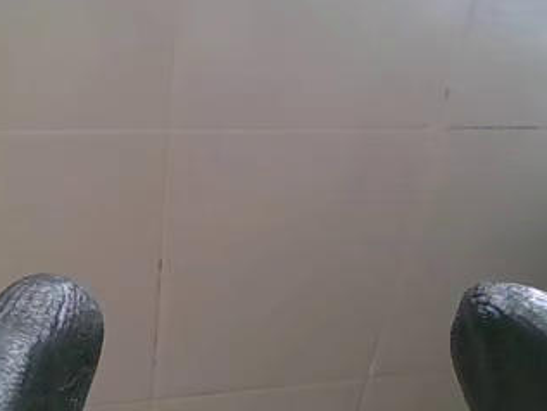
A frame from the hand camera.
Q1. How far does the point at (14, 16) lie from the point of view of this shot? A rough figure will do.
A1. Approximately 373 mm.

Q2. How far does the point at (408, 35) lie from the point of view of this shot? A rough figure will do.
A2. Approximately 450 mm.

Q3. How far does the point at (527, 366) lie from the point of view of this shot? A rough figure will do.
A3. Approximately 84 mm.

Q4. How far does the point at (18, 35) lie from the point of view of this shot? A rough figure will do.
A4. Approximately 379 mm.

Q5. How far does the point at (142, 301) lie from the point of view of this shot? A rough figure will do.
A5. Approximately 498 mm.

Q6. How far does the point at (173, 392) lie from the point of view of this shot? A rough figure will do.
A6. Approximately 554 mm.

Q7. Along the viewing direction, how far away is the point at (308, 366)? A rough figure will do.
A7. Approximately 581 mm.

